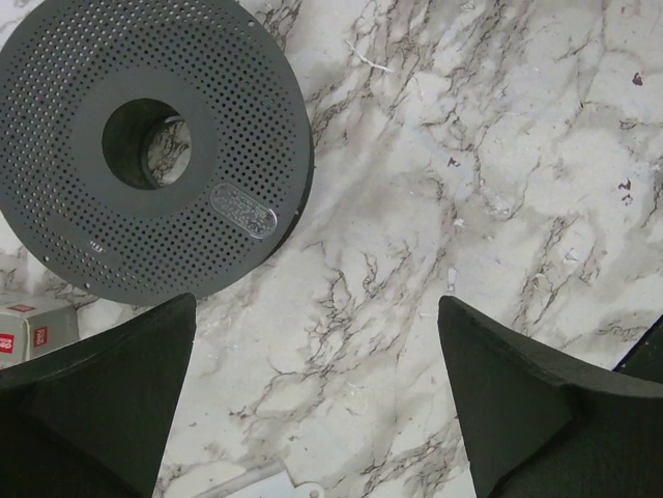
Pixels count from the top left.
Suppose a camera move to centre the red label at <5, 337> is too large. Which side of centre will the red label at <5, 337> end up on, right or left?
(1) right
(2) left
(1)

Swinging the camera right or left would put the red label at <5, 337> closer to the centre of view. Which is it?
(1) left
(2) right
(1)

